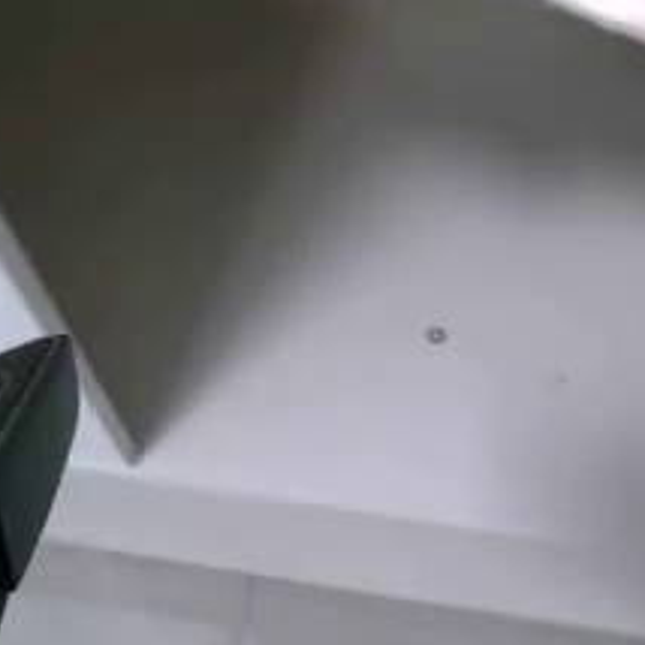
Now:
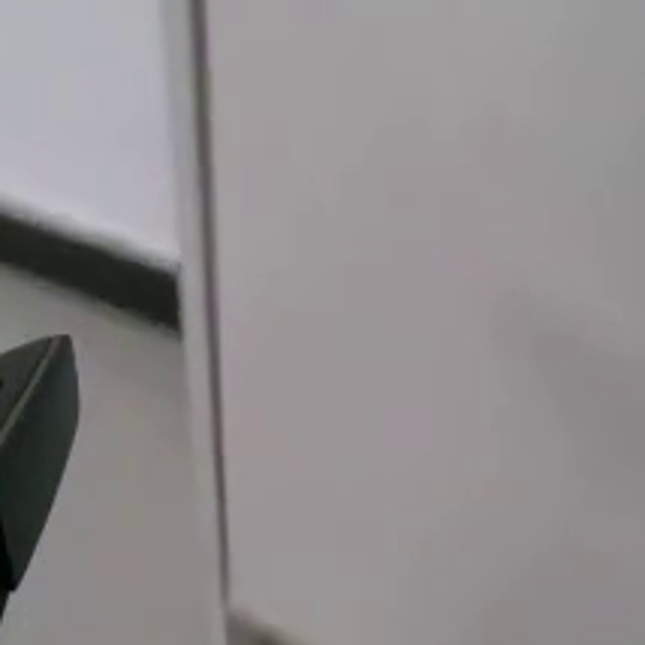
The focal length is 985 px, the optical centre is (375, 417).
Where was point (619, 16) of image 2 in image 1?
out of view
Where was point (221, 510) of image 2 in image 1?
out of view
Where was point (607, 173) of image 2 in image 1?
out of view
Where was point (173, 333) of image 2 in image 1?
out of view
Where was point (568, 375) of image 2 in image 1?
out of view
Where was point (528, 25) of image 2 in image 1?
out of view
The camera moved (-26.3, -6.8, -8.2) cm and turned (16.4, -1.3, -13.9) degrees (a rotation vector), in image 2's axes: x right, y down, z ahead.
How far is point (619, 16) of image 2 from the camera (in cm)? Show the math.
Same point in image 1: out of view, so can't triangulate
Depth by eye ≈ 23.7 cm
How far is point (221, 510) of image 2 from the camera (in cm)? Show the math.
Same point in image 1: out of view, so can't triangulate
Depth by eye ≈ 45.3 cm
